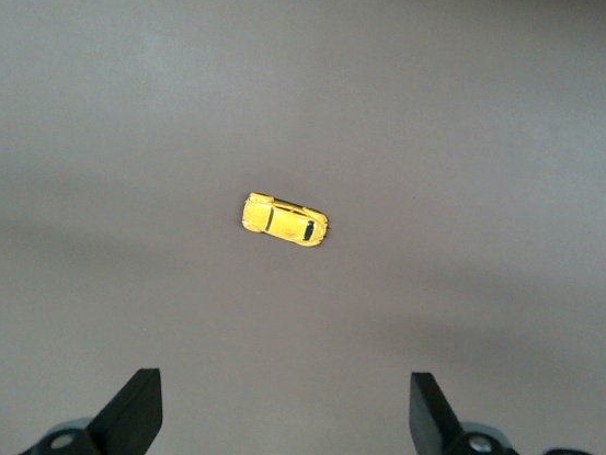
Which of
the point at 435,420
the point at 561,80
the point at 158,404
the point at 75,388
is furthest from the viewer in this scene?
the point at 75,388

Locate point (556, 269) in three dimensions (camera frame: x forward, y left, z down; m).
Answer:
(0.529, -0.324, 0.053)

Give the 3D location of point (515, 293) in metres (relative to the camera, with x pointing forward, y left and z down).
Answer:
(0.539, -0.276, 0.085)

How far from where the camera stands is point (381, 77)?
50.8 centimetres

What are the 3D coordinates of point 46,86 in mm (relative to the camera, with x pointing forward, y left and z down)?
(547, 327, -180)

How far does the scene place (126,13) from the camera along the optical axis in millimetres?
522

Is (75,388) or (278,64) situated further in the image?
(75,388)

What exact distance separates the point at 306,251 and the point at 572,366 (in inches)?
15.24

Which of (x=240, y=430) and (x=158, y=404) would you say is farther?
(x=240, y=430)

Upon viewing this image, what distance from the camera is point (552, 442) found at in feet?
1.869

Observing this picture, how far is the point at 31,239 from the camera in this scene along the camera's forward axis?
58.6cm

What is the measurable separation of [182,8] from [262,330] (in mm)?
422

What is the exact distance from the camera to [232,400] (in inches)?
23.74

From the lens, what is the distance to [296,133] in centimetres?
53.0

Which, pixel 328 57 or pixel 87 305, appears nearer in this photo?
pixel 328 57

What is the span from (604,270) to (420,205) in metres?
0.250

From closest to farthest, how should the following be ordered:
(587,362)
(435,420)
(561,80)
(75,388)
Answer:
(435,420)
(561,80)
(587,362)
(75,388)

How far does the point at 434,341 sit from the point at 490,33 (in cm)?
39.1

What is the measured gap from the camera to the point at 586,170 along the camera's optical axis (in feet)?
1.657

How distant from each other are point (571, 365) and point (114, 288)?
0.626 meters

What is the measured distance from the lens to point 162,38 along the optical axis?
1.718 feet

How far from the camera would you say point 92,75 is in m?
0.539

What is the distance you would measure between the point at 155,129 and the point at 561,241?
536 mm
